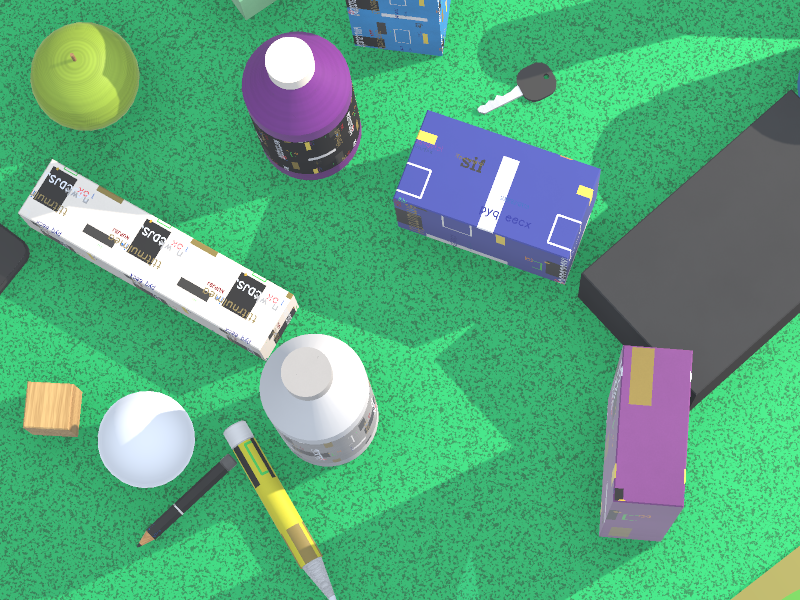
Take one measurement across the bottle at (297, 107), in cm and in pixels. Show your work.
Actual span ≈ 6.7 cm
Opposite edges: (253, 122), (353, 89)
Span in the image = √((353 - 253)² + (122 - 89)²) = 105 px
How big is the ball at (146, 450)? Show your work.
Actual span ≈ 6.2 cm
Opposite edges: (146, 391), (146, 487)
Span in the image = 487 - 391 = 96 px
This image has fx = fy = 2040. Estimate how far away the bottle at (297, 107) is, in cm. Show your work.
Depth = focal length · actual span / span in the image = 2040 · 6.7 / 105 = 130.2 cm
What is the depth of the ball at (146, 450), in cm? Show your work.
Depth = focal length · actual span / span in the image = 2040 · 6.2 / 96 = 131.8 cm
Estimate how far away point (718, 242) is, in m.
1.300
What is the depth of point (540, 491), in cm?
133.9
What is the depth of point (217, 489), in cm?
135.0
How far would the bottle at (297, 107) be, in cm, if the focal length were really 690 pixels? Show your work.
Depth = focal length · actual span / span in the image = 690 · 6.7 / 105 = 44.0 cm
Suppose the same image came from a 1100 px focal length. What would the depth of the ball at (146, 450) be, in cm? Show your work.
Depth = focal length · actual span / span in the image = 1100 · 6.2 / 96 = 71.0 cm
